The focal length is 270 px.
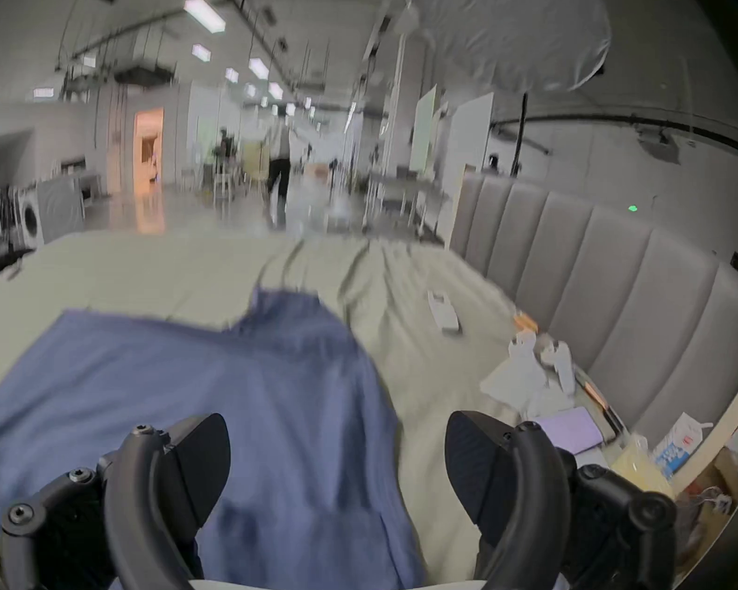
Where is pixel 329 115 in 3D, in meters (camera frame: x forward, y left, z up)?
(6.045, 0.949, 4.830)

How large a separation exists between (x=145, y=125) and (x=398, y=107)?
6.54m

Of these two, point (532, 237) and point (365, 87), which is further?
point (365, 87)

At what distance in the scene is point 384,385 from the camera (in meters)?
0.38

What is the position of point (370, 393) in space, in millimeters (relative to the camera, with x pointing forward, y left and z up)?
(348, -4, -135)

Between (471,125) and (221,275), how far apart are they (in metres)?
3.03

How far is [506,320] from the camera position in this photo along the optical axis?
0.62 metres

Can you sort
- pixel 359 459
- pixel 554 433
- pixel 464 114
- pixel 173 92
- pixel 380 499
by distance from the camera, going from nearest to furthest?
1. pixel 380 499
2. pixel 359 459
3. pixel 554 433
4. pixel 464 114
5. pixel 173 92

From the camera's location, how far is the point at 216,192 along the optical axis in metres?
4.16

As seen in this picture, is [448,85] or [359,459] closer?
[359,459]

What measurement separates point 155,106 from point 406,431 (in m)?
8.42

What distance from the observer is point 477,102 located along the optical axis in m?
2.25

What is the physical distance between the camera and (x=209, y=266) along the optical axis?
63.7 centimetres

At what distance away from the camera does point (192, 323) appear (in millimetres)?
417

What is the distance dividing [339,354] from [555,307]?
53.3cm

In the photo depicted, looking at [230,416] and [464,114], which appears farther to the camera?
[464,114]

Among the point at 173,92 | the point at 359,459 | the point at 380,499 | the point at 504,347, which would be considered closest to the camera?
the point at 380,499

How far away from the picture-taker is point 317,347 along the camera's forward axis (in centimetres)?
41.8

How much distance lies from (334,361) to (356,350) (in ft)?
0.14

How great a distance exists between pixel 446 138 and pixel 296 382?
382.2 cm

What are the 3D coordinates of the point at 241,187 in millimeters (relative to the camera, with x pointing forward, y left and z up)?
(5480, 2967, 2582)

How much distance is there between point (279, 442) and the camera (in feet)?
0.88

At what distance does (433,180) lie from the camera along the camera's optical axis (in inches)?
130.78
